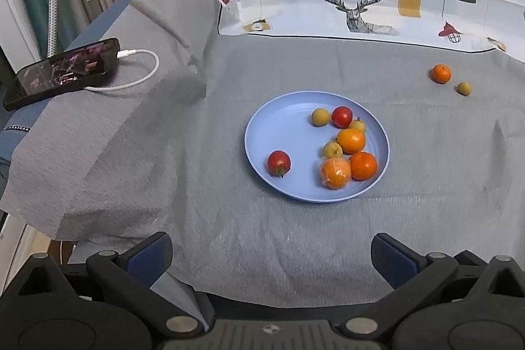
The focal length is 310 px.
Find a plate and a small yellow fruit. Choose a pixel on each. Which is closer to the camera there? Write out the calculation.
Plate: pixel (283, 133), depth ≈ 44.3 cm
Small yellow fruit: pixel (463, 88), depth ≈ 49.6 cm
Comparison: 44.3 < 49.6
Closer to the camera: plate
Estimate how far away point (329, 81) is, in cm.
52.9
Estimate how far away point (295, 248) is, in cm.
34.5
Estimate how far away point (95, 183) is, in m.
0.248
